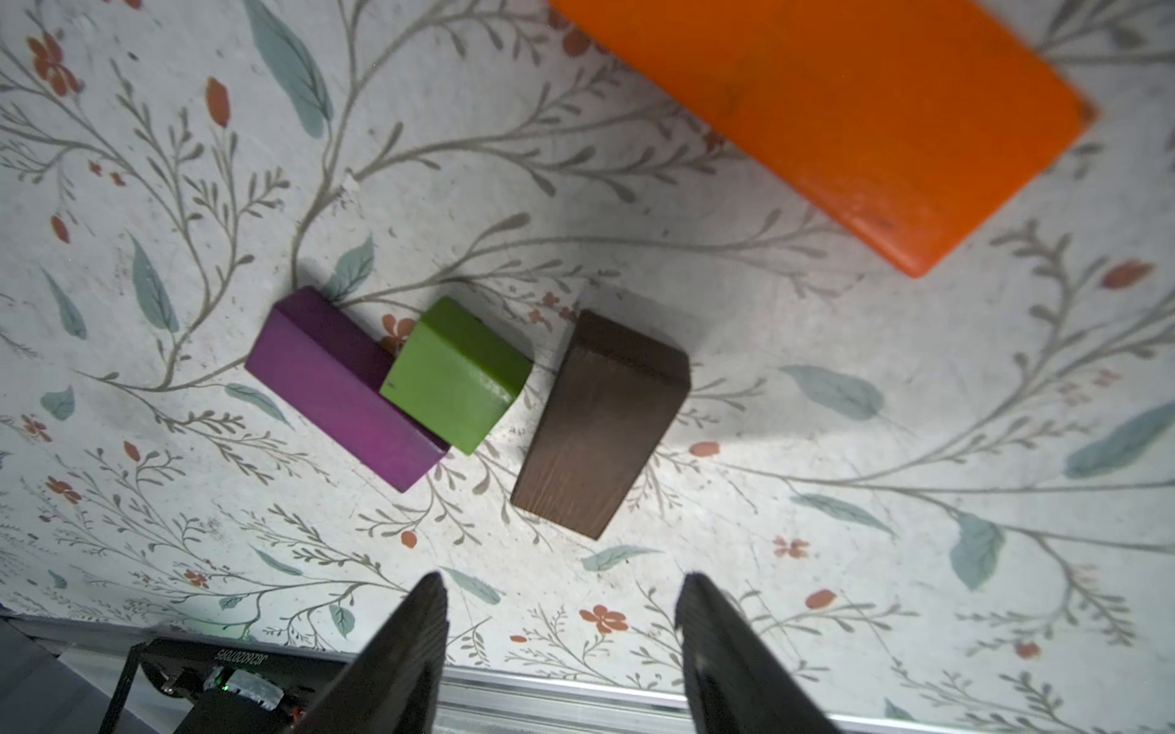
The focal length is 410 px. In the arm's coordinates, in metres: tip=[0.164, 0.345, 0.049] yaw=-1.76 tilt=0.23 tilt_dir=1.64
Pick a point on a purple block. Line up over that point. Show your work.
Purple block: pixel (343, 388)
Spot straight below the gripper: (594, 502)
Gap right in the image ≈ -0.071 m
Gap up in the image ≈ 0.027 m
Image right, in the arm's axes = (cos(yaw), sin(yaw)) = (cos(-1.76), sin(-1.76)) = (-0.188, -0.982)
Image up, in the arm's axes = (-sin(yaw), cos(yaw)) = (0.982, -0.188)
Move = gap right × image right + gap up × image up = -0.071 × (-0.188, -0.982) + 0.027 × (0.982, -0.188) = (0.040, 0.065) m
Goal = tip + move = (0.164, 0.345) + (0.040, 0.065) = (0.204, 0.410) m
Length of the move = √(0.040² + 0.065²) = 0.076 m
Lined up to begin with (within 0.02 m)? 0.076 ≥ 0.02, so no
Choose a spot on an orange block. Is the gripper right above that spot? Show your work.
Orange block: pixel (858, 121)
Spot straight below the gripper: (594, 502)
Gap right in the image ≈ 0.040 m
Gap up in the image ≈ 0.090 m
Image right, in the arm's axes = (cos(yaw), sin(yaw)) = (cos(-1.76), sin(-1.76)) = (-0.188, -0.982)
Image up, in the arm's axes = (-sin(yaw), cos(yaw)) = (0.982, -0.188)
Move = gap right × image right + gap up × image up = 0.040 × (-0.188, -0.982) + 0.090 × (0.982, -0.188) = (0.081, -0.056) m
Goal = tip + move = (0.164, 0.345) + (0.081, -0.056) = (0.245, 0.289) m
Length of the move = √(0.081² + (-0.056)²) = 0.098 m
Lined up (within 0.02 m)? 0.098 ≥ 0.02, so no
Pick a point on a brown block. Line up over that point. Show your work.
Brown block: pixel (601, 426)
Spot straight below the gripper: (594, 502)
Gap right in the image ≈ 0.001 m
Gap up in the image ≈ 0.027 m
Image right, in the arm's axes = (cos(yaw), sin(yaw)) = (cos(-1.76), sin(-1.76)) = (-0.188, -0.982)
Image up, in the arm's axes = (-sin(yaw), cos(yaw)) = (0.982, -0.188)
Move = gap right × image right + gap up × image up = 0.001 × (-0.188, -0.982) + 0.027 × (0.982, -0.188) = (0.026, -0.006) m
Goal = tip + move = (0.164, 0.345) + (0.026, -0.006) = (0.190, 0.339) m
Length of the move = √(0.026² + (-0.006)²) = 0.027 m
Lined up to begin with (within 0.02 m)? 0.027 ≥ 0.02, so no
